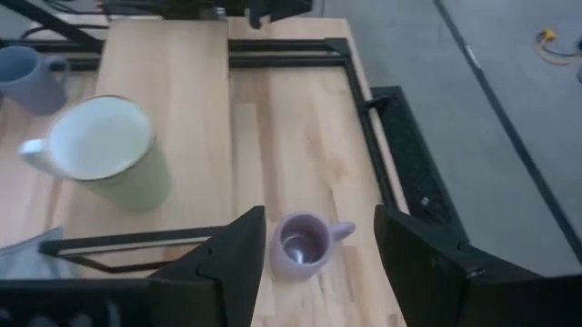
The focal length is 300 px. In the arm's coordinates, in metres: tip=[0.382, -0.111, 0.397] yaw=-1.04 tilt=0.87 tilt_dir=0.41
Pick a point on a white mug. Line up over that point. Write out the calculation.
White mug: pixel (97, 150)
Spot straight below the gripper: (260, 299)
Error right in the picture ~ -0.171 m
Error up in the picture ~ 0.105 m
Picture right, in the arm's axes = (cos(yaw), sin(yaw)) = (cos(-1.04), sin(-1.04)) = (0.506, -0.862)
Picture up, in the arm's axes = (-sin(yaw), cos(yaw)) = (0.862, 0.506)
Move = error right * picture right + error up * picture up = -0.171 * (0.506, -0.862) + 0.105 * (0.862, 0.506) = (0.004, 0.201) m
Target = tip + move = (0.382, -0.111) + (0.004, 0.201) = (0.386, 0.090) m
Distance to move = sqrt(0.004**2 + 0.201**2) = 0.201 m
Lined up before the move (within 0.02 m)? 0.201 >= 0.02, so no
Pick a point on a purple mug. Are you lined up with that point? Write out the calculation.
Purple mug: pixel (304, 241)
Spot straight below the gripper: (260, 299)
Error right in the picture ~ 0.060 m
Error up in the picture ~ 0.079 m
Picture right, in the arm's axes = (cos(yaw), sin(yaw)) = (cos(-1.04), sin(-1.04)) = (0.506, -0.862)
Picture up, in the arm's axes = (-sin(yaw), cos(yaw)) = (0.862, 0.506)
Move = error right * picture right + error up * picture up = 0.060 * (0.506, -0.862) + 0.079 * (0.862, 0.506) = (0.098, -0.012) m
Target = tip + move = (0.382, -0.111) + (0.098, -0.012) = (0.480, -0.123) m
Distance to move = sqrt(0.098**2 + (-0.012)**2) = 0.099 m
Lined up (within 0.02 m)? 0.099 >= 0.02, so no
